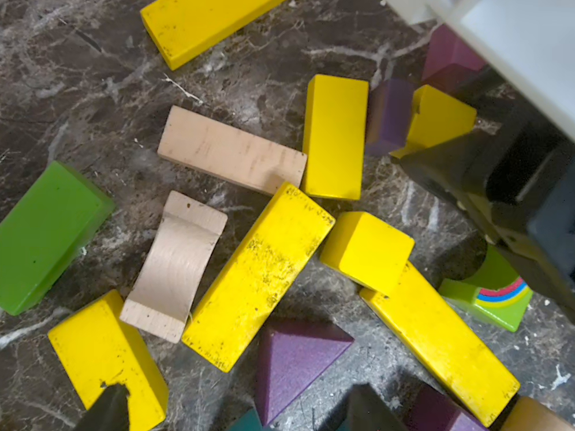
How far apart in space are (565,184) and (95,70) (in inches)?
8.01

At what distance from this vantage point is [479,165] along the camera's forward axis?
0.137m

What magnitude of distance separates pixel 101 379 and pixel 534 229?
6.72 inches

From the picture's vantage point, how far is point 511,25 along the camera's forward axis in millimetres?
110

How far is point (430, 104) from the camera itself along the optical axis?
20.5 cm

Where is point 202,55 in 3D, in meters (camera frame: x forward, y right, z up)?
(0.205, -0.048, 0.083)

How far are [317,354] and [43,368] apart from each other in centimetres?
13.7

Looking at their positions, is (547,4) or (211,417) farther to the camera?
(211,417)

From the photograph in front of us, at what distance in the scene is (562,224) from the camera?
4.74 inches

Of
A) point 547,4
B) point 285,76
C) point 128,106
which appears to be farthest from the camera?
point 285,76

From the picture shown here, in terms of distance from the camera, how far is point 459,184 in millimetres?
142

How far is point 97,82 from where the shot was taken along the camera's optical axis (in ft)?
0.629

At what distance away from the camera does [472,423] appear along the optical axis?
0.210 metres

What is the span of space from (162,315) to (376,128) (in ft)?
0.446

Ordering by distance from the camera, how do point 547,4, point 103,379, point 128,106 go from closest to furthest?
point 547,4 < point 103,379 < point 128,106

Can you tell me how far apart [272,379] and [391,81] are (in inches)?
5.79

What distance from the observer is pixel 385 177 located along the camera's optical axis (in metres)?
0.231

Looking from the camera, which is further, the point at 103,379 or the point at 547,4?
the point at 103,379

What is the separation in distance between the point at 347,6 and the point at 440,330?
17.6 cm

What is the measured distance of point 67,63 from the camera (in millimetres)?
188

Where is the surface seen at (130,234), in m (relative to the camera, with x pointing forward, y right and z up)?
(0.197, -0.084, -0.009)

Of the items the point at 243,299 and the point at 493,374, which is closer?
the point at 243,299

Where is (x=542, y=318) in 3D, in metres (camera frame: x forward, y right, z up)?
(0.254, 0.146, -0.055)
